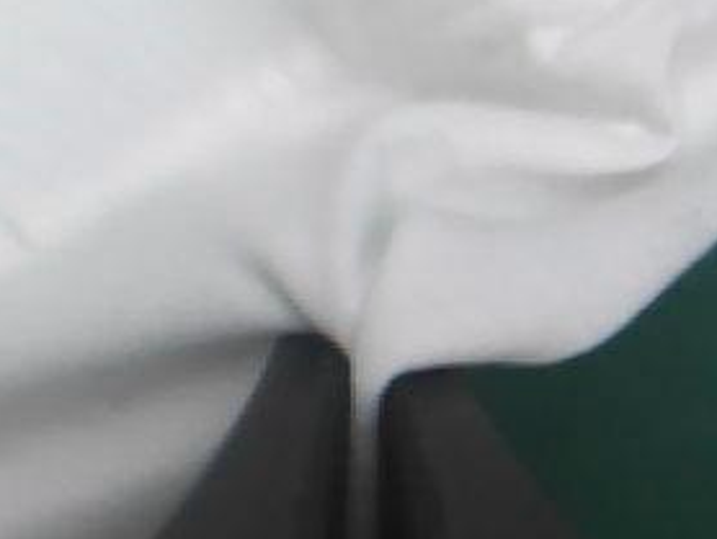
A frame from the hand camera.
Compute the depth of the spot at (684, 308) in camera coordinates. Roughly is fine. 7 in
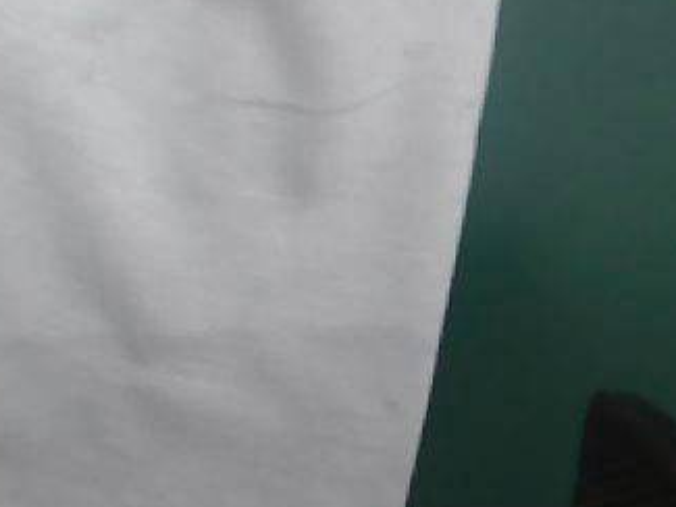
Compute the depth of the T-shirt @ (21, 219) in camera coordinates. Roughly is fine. 7 in
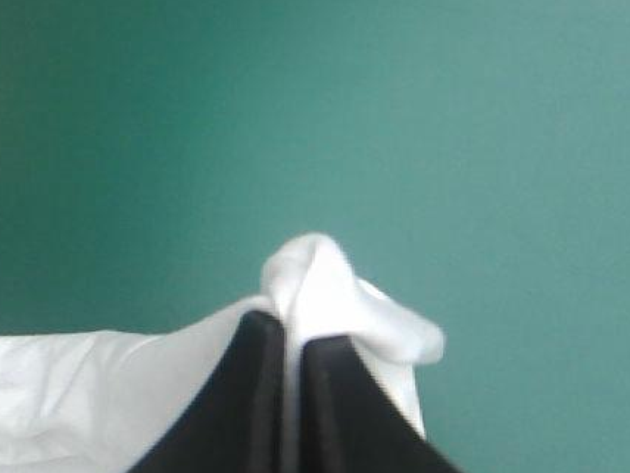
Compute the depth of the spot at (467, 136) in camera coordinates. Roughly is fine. 14 in
